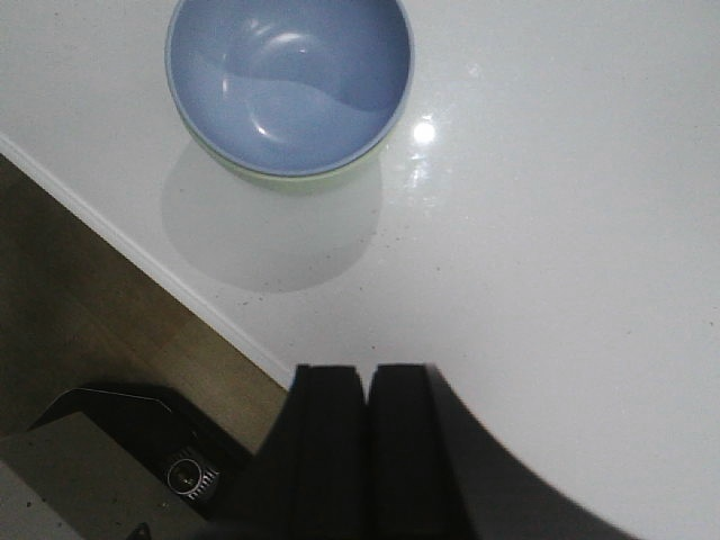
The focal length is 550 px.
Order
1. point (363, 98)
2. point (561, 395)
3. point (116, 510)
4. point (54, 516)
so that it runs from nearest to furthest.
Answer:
point (561, 395) < point (363, 98) < point (54, 516) < point (116, 510)

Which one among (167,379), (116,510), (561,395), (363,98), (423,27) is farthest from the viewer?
(167,379)

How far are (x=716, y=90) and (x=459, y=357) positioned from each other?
273mm

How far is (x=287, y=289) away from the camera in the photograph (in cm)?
33.8

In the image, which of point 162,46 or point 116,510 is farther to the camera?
point 116,510

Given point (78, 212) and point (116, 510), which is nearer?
point (78, 212)

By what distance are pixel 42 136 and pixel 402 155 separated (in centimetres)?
23.6

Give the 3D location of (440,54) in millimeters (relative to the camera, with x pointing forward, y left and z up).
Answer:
(400, -60, 145)

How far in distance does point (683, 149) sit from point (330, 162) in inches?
9.57

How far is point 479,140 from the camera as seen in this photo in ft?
1.239

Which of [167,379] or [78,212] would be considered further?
[167,379]

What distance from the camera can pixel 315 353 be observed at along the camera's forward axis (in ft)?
1.071

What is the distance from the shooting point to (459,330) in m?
0.334

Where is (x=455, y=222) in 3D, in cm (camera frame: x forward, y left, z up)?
(35.7, -6.4, 2.2)

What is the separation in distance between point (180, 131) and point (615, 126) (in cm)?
29.6

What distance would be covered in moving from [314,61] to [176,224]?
13.8 cm

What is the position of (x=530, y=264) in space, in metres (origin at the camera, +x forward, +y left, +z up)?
(0.349, -0.109, -0.005)

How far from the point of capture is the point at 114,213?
1.150ft

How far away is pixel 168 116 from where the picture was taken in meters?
0.374

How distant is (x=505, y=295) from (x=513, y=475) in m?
0.273

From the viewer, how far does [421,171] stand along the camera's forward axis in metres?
0.368

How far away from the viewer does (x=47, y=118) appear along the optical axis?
37.0cm

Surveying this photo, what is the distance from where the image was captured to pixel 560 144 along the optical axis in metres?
0.378
